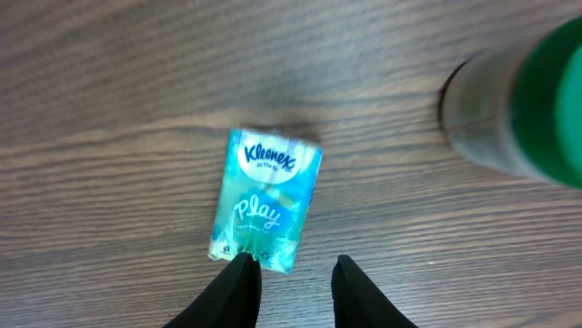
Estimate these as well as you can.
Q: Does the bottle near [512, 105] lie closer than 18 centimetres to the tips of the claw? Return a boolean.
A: true
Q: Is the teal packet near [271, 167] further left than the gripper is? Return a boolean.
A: true
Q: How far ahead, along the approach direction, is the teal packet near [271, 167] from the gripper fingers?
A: 0.071 metres along the approach axis.
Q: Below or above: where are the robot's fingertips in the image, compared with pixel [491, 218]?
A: The robot's fingertips appear below pixel [491, 218] in the image.
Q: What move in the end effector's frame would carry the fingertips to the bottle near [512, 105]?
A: Shift 0.086 metres to the right, 0.043 metres up and 0.040 metres forward.
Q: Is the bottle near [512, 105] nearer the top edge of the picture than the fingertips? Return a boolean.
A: True.
